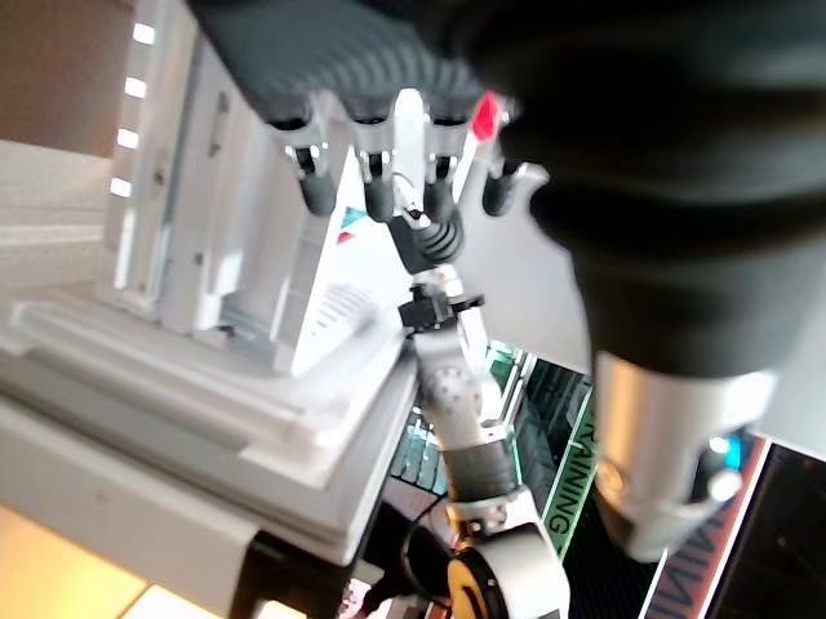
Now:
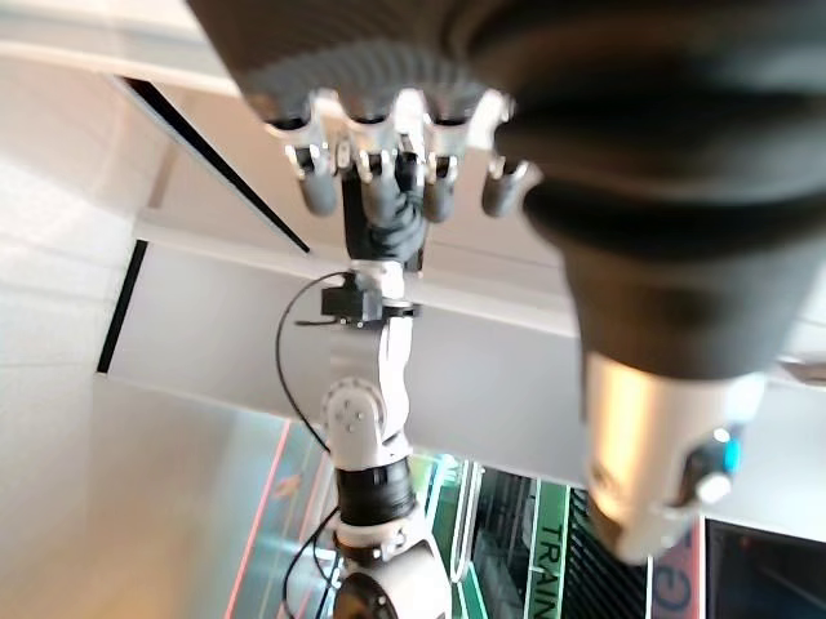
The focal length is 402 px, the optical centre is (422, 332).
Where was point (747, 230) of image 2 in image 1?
on the gripper
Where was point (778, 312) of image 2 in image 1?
on the gripper
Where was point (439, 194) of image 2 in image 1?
moved
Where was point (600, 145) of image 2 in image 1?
on the gripper
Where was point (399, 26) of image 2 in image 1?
on the gripper
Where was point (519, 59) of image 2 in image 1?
on the gripper
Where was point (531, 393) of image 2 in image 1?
hidden
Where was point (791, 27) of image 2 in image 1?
on the gripper
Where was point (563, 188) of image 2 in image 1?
on the gripper
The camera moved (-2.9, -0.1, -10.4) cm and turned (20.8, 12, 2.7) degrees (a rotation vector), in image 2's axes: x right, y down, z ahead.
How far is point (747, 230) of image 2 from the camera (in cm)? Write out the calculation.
Same point in image 1: it moves with the camera, so can't triangulate
Depth by eye ≈ 5.8 cm
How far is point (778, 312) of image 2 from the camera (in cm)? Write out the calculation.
Same point in image 1: it moves with the camera, so can't triangulate
Depth by eye ≈ 6.8 cm
